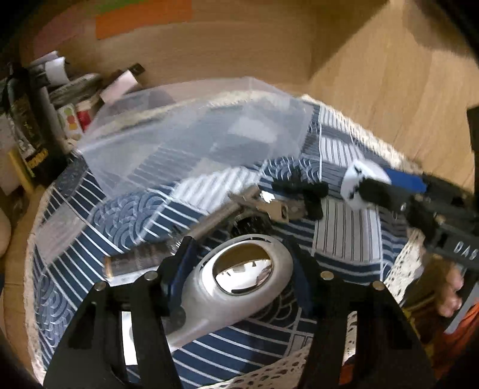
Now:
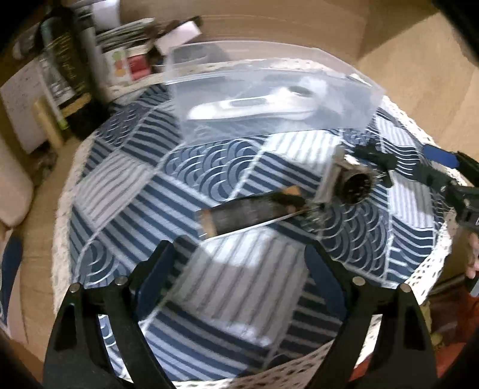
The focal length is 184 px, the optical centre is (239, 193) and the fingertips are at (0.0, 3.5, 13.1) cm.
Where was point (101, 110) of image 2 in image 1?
[58, 163]
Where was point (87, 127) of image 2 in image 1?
[46, 178]
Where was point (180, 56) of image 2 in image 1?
[118, 109]
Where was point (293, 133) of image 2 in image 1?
[204, 177]
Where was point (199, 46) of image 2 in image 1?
[135, 96]
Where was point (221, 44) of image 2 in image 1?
[158, 89]
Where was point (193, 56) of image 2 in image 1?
[131, 105]
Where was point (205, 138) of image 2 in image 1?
[122, 191]
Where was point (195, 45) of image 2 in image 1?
[131, 96]
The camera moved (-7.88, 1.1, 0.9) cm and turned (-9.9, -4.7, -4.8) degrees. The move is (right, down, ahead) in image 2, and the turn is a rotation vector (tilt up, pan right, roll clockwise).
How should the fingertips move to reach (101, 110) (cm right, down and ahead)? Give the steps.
Same point in image 1: (58, 163)
Lens distortion: too large to triangulate
Estimated depth ≈ 19.1 cm
Right of the camera ≈ -19.9 cm
Down from the camera ≈ -12.0 cm
From the fingertips = (right, down, depth) - fingertips = (-19.9, -12.0, 19.1) - (0.0, 3.5, 13.1) = (-19.9, -15.5, 6.0) cm
Between the fingers? no
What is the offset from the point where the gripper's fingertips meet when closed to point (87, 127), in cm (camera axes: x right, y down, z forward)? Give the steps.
Same point in image 1: (46, 178)
Lens distortion: too large to triangulate
Estimated depth ≈ 18.0 cm
Right of the camera ≈ -21.4 cm
Down from the camera ≈ -9.3 cm
From the fingertips = (right, down, depth) - fingertips = (-21.4, -9.3, 18.0) - (0.0, 3.5, 13.1) = (-21.4, -12.8, 4.9) cm
Between the fingers? no
